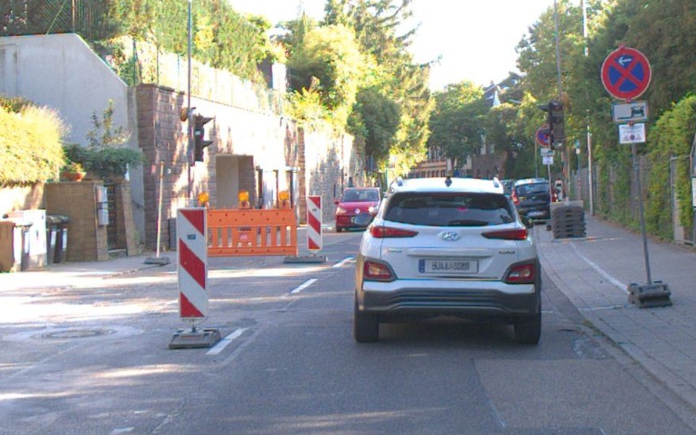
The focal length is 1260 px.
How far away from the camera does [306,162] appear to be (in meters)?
50.8

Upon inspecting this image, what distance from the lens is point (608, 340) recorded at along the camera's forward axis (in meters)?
12.4

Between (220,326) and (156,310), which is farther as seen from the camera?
(156,310)

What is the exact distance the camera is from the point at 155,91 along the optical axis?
30.6m

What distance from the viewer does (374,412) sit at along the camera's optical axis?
8455 mm

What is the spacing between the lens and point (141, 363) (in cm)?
1103

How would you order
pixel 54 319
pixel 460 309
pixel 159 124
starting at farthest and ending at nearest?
pixel 159 124, pixel 54 319, pixel 460 309

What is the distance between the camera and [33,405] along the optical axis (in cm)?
901

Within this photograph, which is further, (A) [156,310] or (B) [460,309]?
(A) [156,310]

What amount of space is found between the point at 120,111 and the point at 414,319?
2011 cm

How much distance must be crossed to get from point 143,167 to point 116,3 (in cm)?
419

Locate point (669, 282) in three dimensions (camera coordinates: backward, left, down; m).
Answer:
(-16.93, -4.32, 0.83)

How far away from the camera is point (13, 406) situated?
898 centimetres

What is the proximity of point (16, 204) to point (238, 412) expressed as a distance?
17.3 meters

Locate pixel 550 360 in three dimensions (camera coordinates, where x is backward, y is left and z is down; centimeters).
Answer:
(-1089, -175, 117)

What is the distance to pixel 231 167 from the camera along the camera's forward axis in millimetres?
41609

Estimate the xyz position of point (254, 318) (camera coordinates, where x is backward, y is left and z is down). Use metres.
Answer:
(-14.59, 1.07, 1.10)

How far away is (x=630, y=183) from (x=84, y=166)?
15.8 metres

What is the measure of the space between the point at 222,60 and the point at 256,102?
21.7 feet

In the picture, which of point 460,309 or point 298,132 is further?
point 298,132

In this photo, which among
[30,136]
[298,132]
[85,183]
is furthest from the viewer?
[298,132]

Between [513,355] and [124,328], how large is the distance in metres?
4.70

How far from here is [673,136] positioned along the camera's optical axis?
2467 cm
